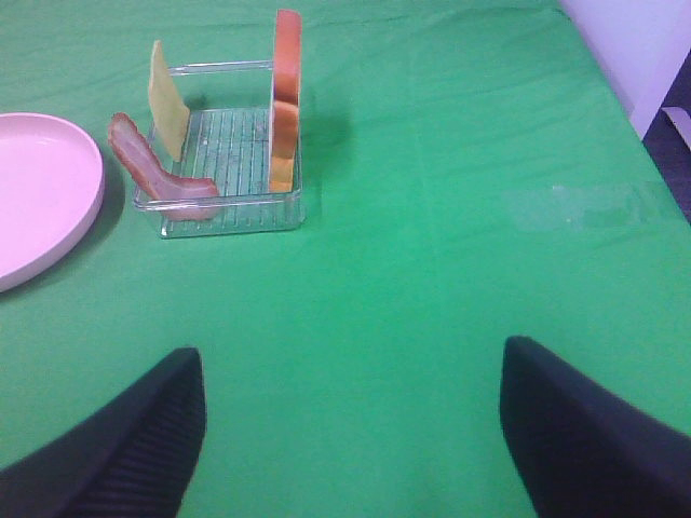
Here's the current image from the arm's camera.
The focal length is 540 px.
Estimate how far from the lens the spot at pixel <502, 180> is. Give it in centimetres. A rough figure will do. Answer in JSON.
Answer: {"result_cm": 49}
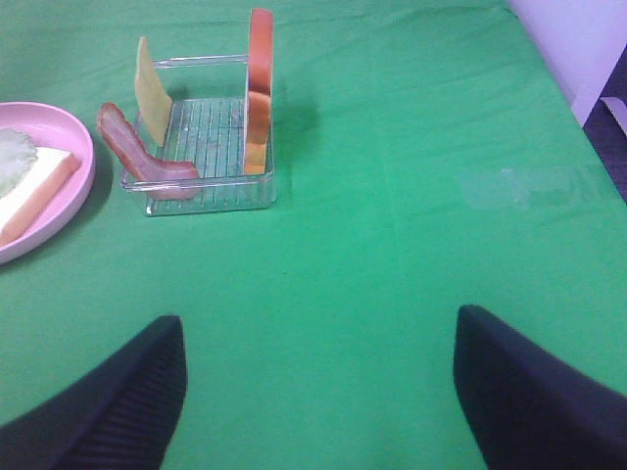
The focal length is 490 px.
Estimate how far from the lens the spot at pixel <207, 175> is. Give it in centimetres. A rough figure will do. Answer in JSON.
Answer: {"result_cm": 49}
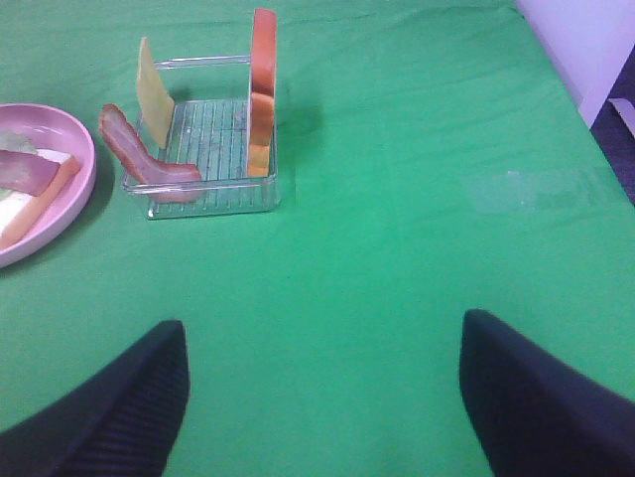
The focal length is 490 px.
Estimate how far from the lens the spot at pixel <265, 18> is. Give it in centimetres. A rough figure will do. Answer in JSON.
Answer: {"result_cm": 42}
